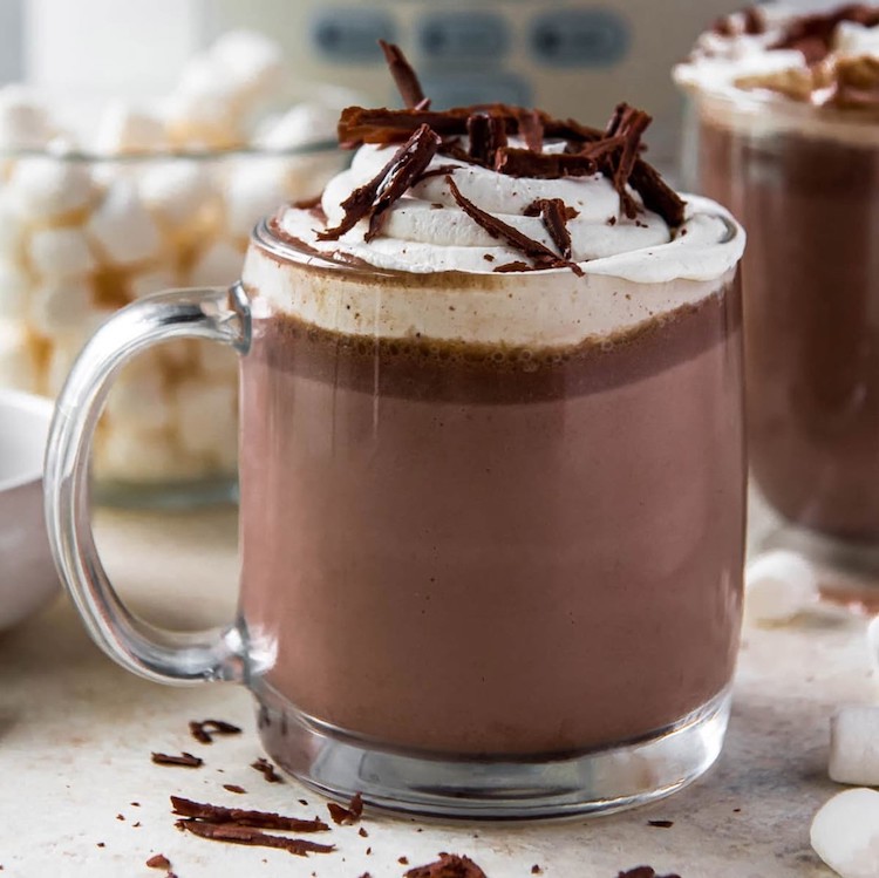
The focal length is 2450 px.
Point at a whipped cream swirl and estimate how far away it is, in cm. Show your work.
Pixel: (509, 199)
Edges: (287, 210), (741, 242)
Apparent size = sqrt((741 - 287)^2 + (242 - 210)^2) = 455 px
True size ≈ 7.4 cm
Distance = focal length * true size / apparent size = 2450 * 7.4 / 455 = 39.8 cm
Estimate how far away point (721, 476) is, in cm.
41.0
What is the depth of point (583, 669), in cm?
39.9
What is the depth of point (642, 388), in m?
0.39
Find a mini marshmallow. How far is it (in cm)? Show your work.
Pixel: (49, 188)
Edges: (9, 186), (94, 189)
Apparent size = sqrt((94 - 9)^2 + (189 - 186)^2) = 85 px
True size ≈ 1.8 cm
Distance = focal length * true size / apparent size = 2450 * 1.8 / 85 = 51.9 cm
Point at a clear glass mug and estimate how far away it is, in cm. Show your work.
Pixel: (454, 532)
Edges: (65, 392), (735, 631)
Apparent size = sqrt((735 - 65)^2 + (631 - 392)^2) = 711 px
True size ≈ 11.6 cm
Distance = focal length * true size / apparent size = 2450 * 11.6 / 711 = 40.0 cm
